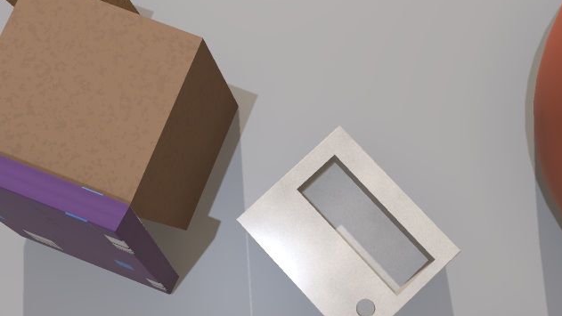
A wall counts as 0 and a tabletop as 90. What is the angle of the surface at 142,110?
90 degrees.

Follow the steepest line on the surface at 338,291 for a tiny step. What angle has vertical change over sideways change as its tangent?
0 degrees.

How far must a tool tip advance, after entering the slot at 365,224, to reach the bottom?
1.6 cm.

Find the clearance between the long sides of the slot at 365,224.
2.6 cm.

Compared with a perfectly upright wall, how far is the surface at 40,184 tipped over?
74 degrees.

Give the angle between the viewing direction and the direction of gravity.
13 degrees.

